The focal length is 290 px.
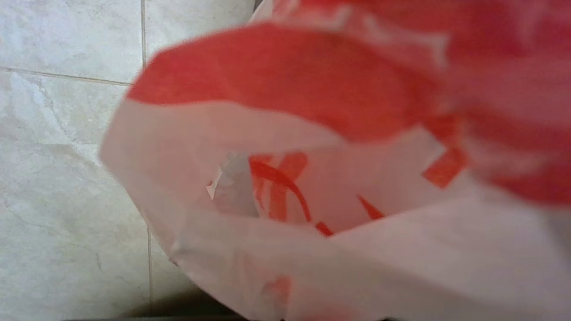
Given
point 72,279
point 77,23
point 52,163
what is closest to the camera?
point 77,23

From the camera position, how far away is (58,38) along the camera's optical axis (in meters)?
0.246

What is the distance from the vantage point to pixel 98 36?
0.251m

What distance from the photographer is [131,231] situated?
1.279 feet

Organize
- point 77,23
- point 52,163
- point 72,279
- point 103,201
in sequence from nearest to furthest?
point 77,23 < point 52,163 < point 103,201 < point 72,279

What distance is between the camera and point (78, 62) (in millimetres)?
259

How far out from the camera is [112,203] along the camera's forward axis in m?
0.355

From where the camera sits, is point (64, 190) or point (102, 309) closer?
point (64, 190)

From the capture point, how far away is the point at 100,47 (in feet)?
0.840

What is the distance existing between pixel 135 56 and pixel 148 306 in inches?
16.40

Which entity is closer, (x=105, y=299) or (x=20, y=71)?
(x=20, y=71)

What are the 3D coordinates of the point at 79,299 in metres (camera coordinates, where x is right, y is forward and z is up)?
(-0.320, 0.446, -0.211)

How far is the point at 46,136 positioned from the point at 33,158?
0.107 feet

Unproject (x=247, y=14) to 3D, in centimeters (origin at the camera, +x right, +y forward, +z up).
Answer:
(-3.7, 27.5, 14.1)

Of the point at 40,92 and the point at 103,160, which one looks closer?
the point at 40,92

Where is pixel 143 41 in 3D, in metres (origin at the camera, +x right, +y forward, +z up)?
(-0.128, 0.260, 0.110)

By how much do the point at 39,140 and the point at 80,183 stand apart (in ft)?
0.203

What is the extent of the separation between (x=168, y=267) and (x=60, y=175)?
0.210 metres

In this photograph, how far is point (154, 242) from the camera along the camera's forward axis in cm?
41.1

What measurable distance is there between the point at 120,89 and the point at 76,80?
1.42 inches

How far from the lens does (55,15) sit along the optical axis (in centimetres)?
23.6

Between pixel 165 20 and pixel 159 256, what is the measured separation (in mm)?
328

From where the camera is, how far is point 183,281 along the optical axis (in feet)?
1.576
